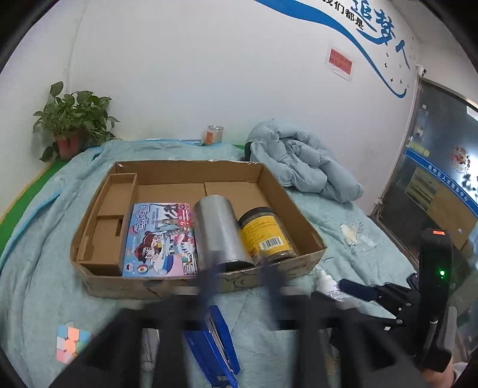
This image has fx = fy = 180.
In a pixel editor, which arrow, left or right, would you hold to drag a marker placed on the cartoon-covered book over to the yellow-labelled jar?
=> right
If the arm was aimed at the cartoon-covered book but stopped at the yellow-labelled jar, on which side of its target did it miss, right or left?
=> right
If the photo were cut along a vertical line running between the white bottle at pixel (327, 283) and the blue stapler, which piece would hold the white bottle at pixel (327, 283), the left or right one?
=> right
Going by the picture, should the white bottle at pixel (327, 283) be shifted right or left to make it less off-centre?
=> left
